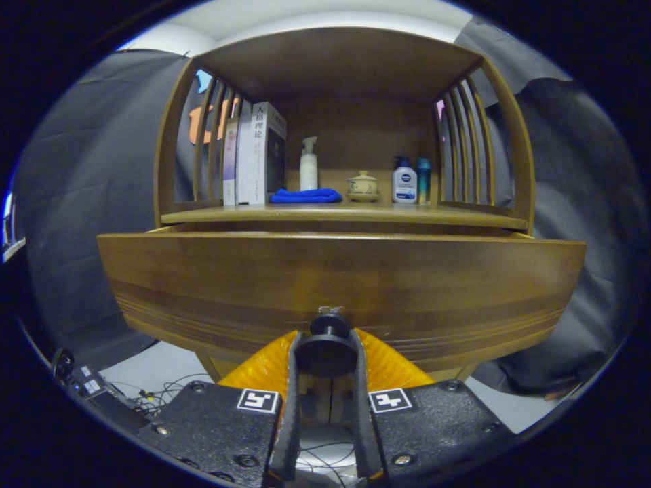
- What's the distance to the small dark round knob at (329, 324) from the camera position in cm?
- 12.7 cm
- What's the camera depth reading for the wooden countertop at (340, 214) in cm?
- 23.0 cm
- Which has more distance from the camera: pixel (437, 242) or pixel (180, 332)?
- pixel (180, 332)
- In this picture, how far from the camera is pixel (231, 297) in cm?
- 14.3 cm
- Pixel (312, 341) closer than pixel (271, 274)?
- yes
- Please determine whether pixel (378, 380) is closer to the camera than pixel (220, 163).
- yes
